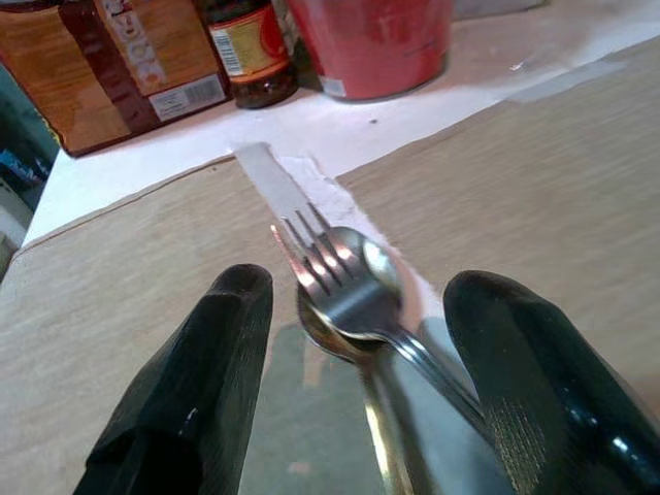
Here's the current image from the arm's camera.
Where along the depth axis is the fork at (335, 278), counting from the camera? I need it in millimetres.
173 mm
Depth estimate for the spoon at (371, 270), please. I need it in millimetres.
174 mm
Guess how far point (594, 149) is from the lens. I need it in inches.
7.9 in
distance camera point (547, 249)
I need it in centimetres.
16.5 cm
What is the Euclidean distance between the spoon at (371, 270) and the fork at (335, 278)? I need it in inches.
0.6 in
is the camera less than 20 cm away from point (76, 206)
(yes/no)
No
